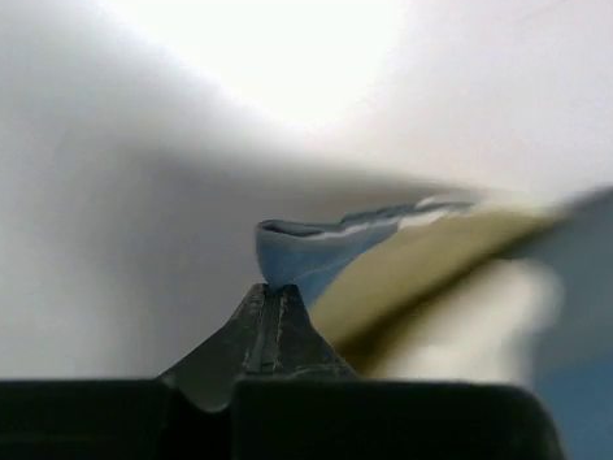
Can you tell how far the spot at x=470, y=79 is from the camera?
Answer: 30 centimeters
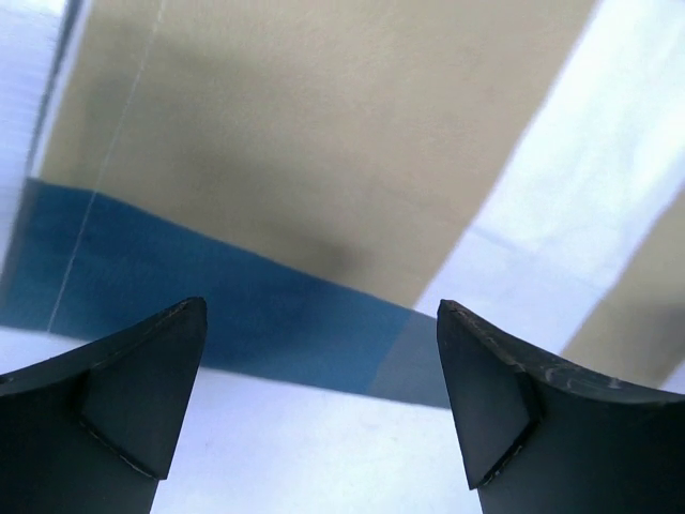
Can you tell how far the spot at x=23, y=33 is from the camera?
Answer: 13 centimeters
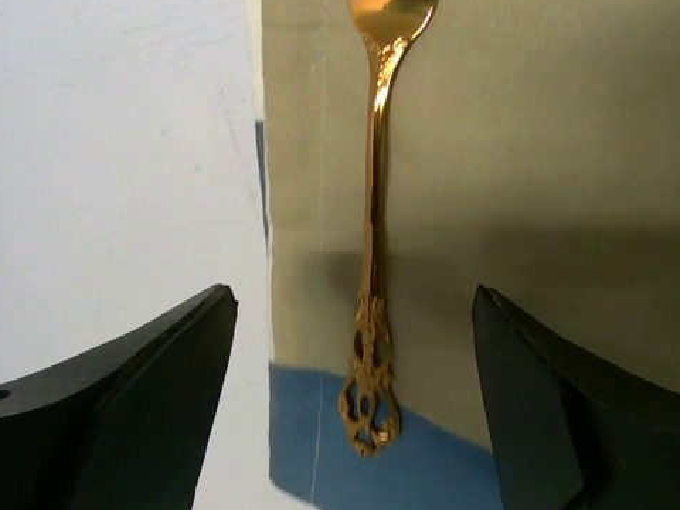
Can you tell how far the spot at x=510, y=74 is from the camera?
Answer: 13 centimeters
